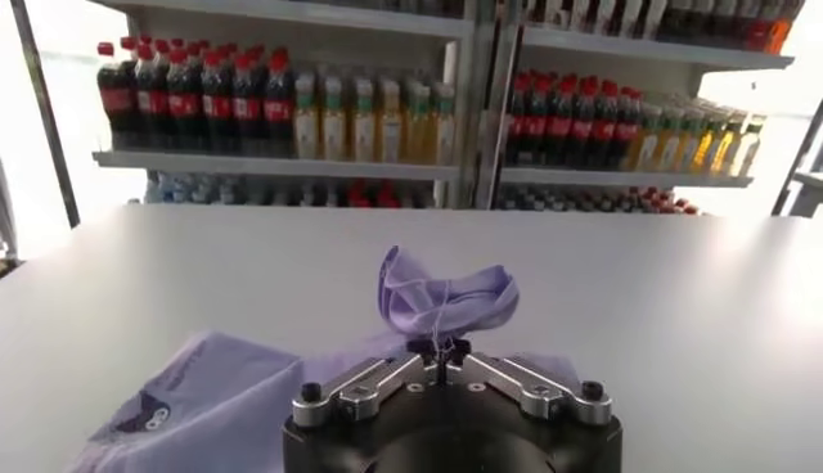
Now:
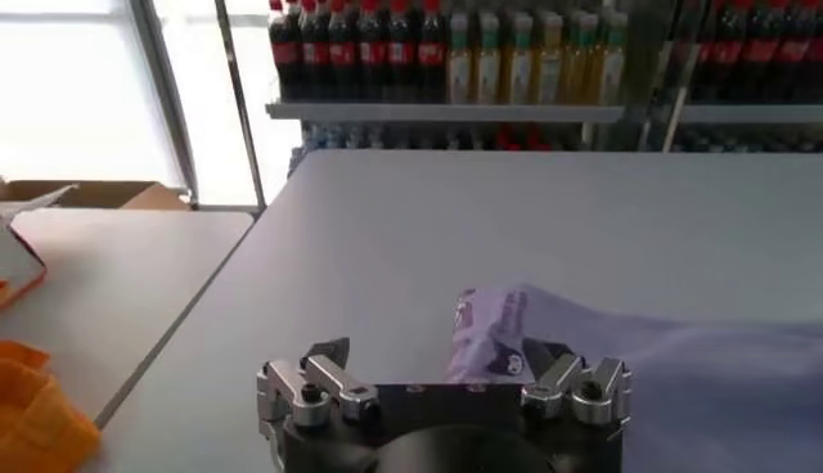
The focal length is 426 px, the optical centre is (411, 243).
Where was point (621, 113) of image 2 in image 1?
[458, 173]
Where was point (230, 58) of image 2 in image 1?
[41, 95]
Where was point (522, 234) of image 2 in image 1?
[304, 286]
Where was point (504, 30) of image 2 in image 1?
[349, 93]
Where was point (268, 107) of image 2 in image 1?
[95, 155]
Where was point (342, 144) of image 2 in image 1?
[188, 196]
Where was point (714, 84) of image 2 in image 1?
[530, 151]
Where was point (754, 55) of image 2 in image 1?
[555, 130]
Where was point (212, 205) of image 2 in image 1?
[38, 261]
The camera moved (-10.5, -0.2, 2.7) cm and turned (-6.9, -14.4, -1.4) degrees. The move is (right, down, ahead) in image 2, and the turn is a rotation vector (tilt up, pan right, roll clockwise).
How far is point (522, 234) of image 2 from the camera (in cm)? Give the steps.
Match in image 1: (304, 286)
Lens distortion: small
Corrected for the turn = (304, 286) rotated by (6.9, 14.4, 1.4) degrees = (413, 233)
Parallax in x = 413 - 522 = -109 px
Pixels from centre = 413 - 411 = 2 px
Depth = (focal length * move right - pixels from centre * move ahead) / parallax = (426 * (-10.5) - 2 * 2.7) / (-109) = (-4473 - 5.4) / (-109) = -4478.4 / (-109) = 41.1 cm
